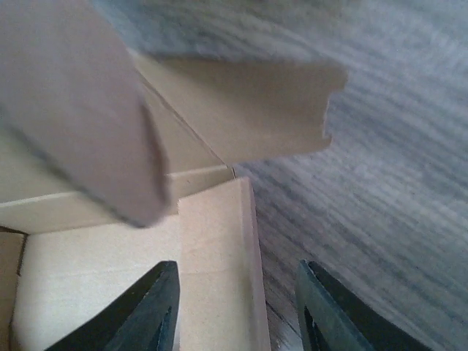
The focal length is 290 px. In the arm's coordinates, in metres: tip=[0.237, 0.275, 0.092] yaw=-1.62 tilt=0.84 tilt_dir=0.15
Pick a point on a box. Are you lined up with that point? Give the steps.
Box: at (47, 295)
Going straight down, the gripper lands at: (266, 283)
Offset right in the picture ≈ -0.152 m
Offset up in the picture ≈ -0.008 m
Picture right, in the arm's axes = (cos(yaw), sin(yaw)) = (cos(-1.62), sin(-1.62)) = (-0.049, -0.999)
Picture up, in the arm's axes = (-sin(yaw), cos(yaw)) = (0.999, -0.049)
Move = offset right × picture right + offset up × picture up = -0.152 × (-0.049, -0.999) + (-0.008) × (0.999, -0.049) = (-0.001, 0.152) m
Goal = tip + move = (0.237, 0.275) + (-0.001, 0.152) = (0.236, 0.427) m
Length of the move = √((-0.001)² + 0.152²) = 0.152 m
Lined up (within 0.02 m)? 0.152 ≥ 0.02, so no
